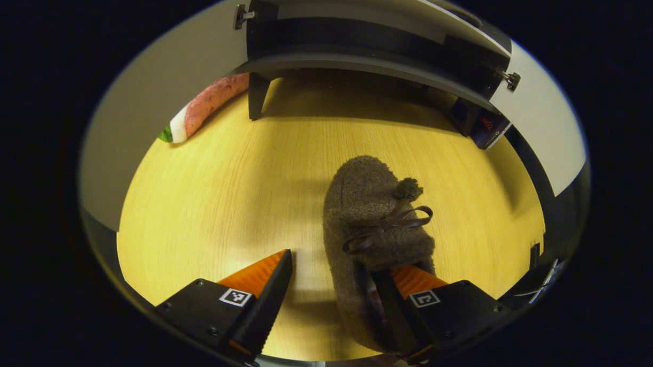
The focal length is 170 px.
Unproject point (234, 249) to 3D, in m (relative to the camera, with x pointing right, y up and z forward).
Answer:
(-0.103, -0.082, 0.158)

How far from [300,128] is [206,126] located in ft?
0.667

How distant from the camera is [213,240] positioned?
16.0 centimetres

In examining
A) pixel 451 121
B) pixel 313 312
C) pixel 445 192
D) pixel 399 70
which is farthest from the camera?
pixel 451 121

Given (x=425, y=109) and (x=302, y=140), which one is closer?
(x=302, y=140)

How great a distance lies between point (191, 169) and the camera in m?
0.212

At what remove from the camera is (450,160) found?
0.817 feet

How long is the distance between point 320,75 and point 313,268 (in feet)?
1.716

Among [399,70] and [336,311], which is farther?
[399,70]

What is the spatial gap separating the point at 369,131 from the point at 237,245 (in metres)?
0.269

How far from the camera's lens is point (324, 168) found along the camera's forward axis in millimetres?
222

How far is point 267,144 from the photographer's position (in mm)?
242

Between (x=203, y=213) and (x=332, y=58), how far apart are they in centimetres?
28.7

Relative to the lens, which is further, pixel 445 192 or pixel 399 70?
pixel 445 192

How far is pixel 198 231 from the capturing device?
162 millimetres

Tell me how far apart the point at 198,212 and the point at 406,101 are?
48.7cm

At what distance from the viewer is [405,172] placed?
22.7 cm

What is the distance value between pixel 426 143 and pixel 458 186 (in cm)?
10.7

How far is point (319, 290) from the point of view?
0.462ft

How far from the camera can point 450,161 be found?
24.7 cm

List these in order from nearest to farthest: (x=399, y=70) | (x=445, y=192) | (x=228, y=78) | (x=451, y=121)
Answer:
(x=399, y=70) → (x=445, y=192) → (x=228, y=78) → (x=451, y=121)

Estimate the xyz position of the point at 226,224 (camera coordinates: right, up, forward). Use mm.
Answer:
(-118, -55, 172)

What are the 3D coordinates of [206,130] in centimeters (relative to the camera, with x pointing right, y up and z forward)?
(-23.7, 11.9, 26.1)
